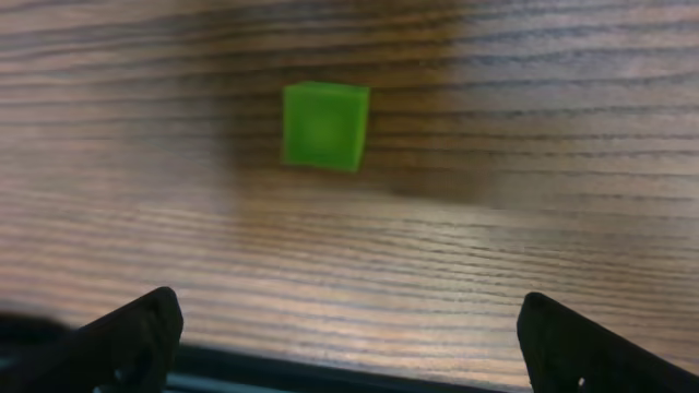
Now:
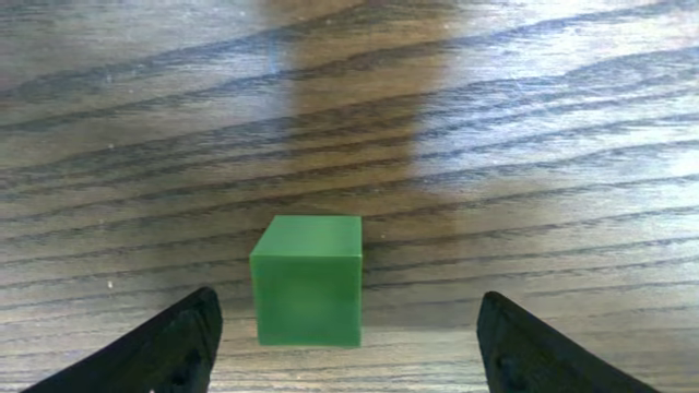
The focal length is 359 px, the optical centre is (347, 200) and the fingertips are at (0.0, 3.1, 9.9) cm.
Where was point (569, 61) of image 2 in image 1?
out of view
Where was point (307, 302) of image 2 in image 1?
[322, 131]
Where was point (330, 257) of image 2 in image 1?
[341, 94]
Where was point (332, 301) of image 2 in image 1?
[340, 132]
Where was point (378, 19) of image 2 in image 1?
out of view
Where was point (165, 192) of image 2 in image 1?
[225, 54]
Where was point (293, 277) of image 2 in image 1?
[314, 109]
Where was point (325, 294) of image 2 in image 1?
[335, 125]
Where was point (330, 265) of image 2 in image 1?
[340, 101]
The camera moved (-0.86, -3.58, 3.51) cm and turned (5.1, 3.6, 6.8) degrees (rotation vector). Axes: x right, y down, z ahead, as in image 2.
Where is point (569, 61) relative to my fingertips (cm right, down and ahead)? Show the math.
Same point in image 1: out of view, so can't triangulate
Estimated depth ~ 9.3 cm
Right of the camera = (x - centre x) * depth / focal length = (569 - 347) * 9.3 / 359 = 5.8 cm
Down from the camera = (y - centre y) * depth / focal length = (61 - 200) * 9.3 / 359 = -3.6 cm
From the fingertips = (right, down, depth) - fingertips = (5.8, -3.6, 9.3) - (0.0, 3.1, 9.9) = (5.8, -6.7, -0.6) cm
Between the fingers? no
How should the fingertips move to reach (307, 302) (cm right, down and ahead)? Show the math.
Same point in image 1: (322, 131)
Lens distortion: small
Corrected for the turn = (322, 131) rotated by (-5.1, -3.6, -6.8) degrees = (294, 168)
Shift in y = 168 - 302 = -134 px
Pixels from centre = 168 - 200 = -32 px
Depth = (focal length * move down - pixels from centre * move ahead) / shift = (359 * (-3.58) - (-32) * 3.51) / (-134) = (-1285.22 - (-112.32)) / (-134) = -1172.9 / (-134) = 8.8 cm
Right of the camera = (x - centre x) * depth / focal length = (307 - 347) * 8.8 / 359 = -1.0 cm
Down from the camera = (y - centre y) * depth / focal length = (302 - 200) * 8.8 / 359 = 2.5 cm
From the fingertips = (right, down, depth) - fingertips = (-1.0, 2.5, 8.8) - (0.0, 3.1, 9.9) = (-1.0, -0.6, -1.1) cm
Between the fingers? yes
